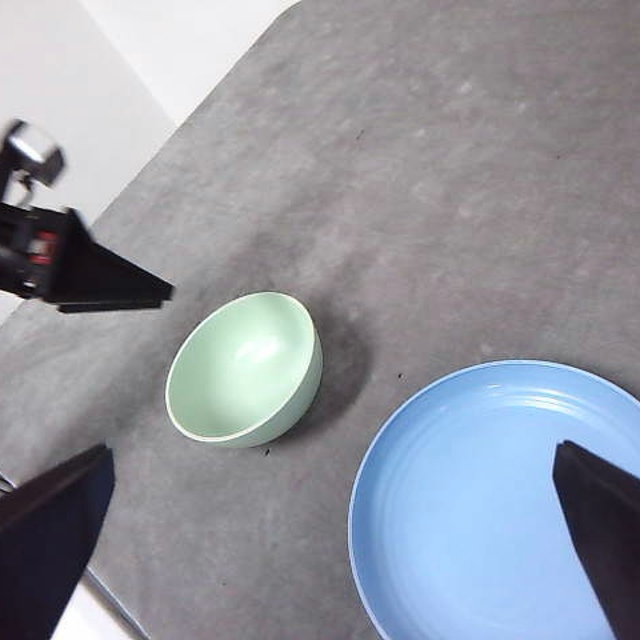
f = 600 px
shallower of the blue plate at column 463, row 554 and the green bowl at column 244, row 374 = the blue plate
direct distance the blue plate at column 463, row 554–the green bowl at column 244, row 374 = 25 cm
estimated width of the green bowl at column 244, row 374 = 13 cm
